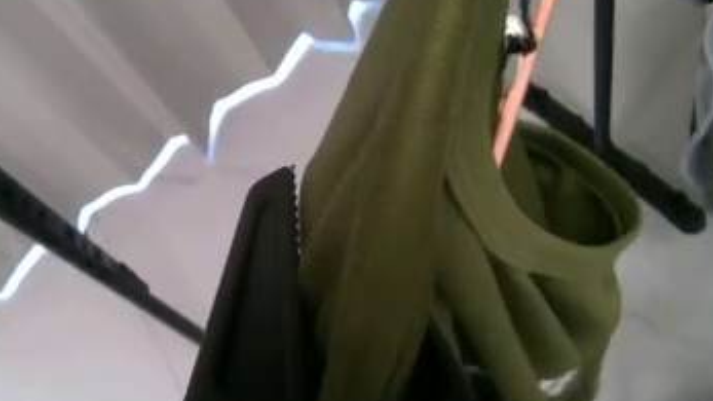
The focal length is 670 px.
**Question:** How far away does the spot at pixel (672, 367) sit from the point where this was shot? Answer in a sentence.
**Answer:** Seen from the camera, the spot at pixel (672, 367) lies at a depth of 3.5 ft.

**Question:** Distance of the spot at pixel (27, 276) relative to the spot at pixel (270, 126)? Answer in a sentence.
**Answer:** The distance separating the spot at pixel (270, 126) and the spot at pixel (27, 276) is roughly 2.2 ft.

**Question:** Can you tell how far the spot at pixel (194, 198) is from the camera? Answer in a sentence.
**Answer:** The spot at pixel (194, 198) appears at a camera distance of 4.9 ft.

